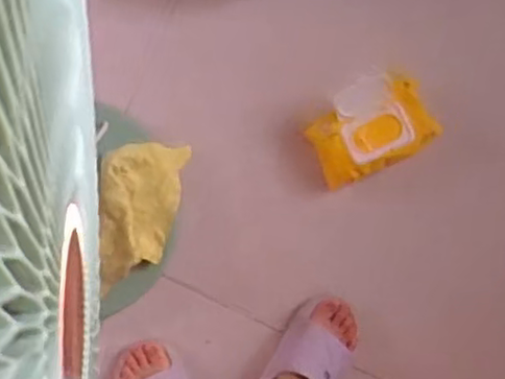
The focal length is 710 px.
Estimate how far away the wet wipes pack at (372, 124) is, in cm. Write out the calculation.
Opposite edges: (313, 152), (424, 101)
True size ≈ 17.2 cm
Size in pixels = √((424 - 313)² + (152 - 101)²) = 122 px
Depth = focal length · true size / size in pixels = 710 · 17.2 / 122 = 100.1 cm
